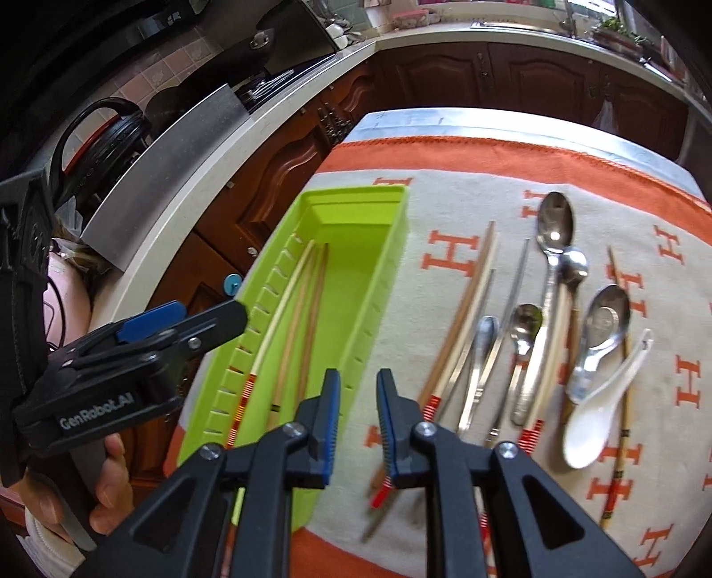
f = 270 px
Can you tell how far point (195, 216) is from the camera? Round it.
Around 31 cm
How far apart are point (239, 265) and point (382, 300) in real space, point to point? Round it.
Around 31 cm
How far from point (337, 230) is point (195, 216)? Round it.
Around 21 cm
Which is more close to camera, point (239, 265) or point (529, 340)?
Point (529, 340)
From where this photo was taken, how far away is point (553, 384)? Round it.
Around 15 cm
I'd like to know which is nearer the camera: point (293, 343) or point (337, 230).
Point (293, 343)
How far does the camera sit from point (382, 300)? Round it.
Around 21 cm
